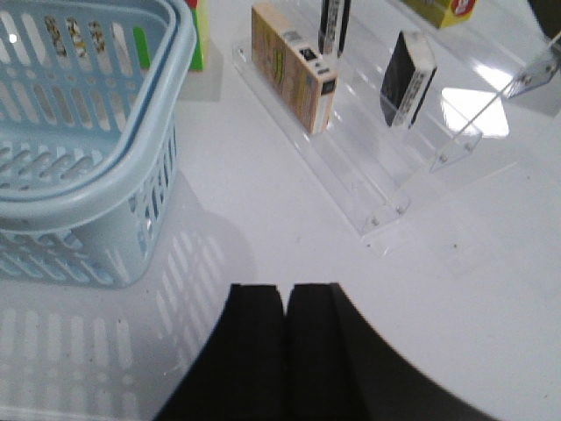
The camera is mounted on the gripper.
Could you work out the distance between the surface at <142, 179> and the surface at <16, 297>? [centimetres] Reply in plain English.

Straight line: 22.4 cm.

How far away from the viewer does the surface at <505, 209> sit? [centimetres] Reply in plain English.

I'd say 47.5 cm.

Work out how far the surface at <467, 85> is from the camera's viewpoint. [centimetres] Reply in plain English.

The camera is 59.3 cm from the surface at <467, 85>.

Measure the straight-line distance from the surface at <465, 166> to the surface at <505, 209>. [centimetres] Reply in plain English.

About 6.6 cm.

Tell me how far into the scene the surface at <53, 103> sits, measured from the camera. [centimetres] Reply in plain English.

I'd say 43.0 cm.

